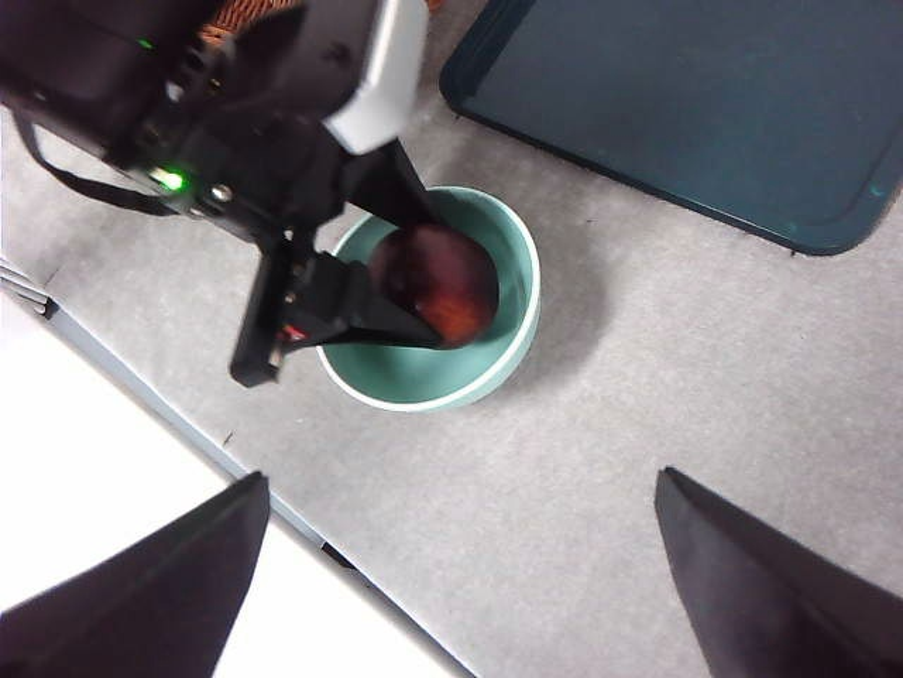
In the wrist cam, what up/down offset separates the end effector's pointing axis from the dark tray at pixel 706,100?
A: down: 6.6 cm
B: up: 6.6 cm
B
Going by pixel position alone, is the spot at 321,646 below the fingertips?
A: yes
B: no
A
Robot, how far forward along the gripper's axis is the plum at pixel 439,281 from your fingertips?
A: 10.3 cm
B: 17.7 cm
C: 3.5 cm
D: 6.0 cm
B
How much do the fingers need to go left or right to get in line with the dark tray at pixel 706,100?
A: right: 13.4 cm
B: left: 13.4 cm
A
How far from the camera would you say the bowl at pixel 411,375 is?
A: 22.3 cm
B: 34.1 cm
B
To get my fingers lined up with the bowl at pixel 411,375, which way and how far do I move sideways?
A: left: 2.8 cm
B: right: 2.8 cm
A
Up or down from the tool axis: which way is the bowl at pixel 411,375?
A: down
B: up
A
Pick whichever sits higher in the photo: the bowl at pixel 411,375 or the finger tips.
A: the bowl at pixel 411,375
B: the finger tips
A
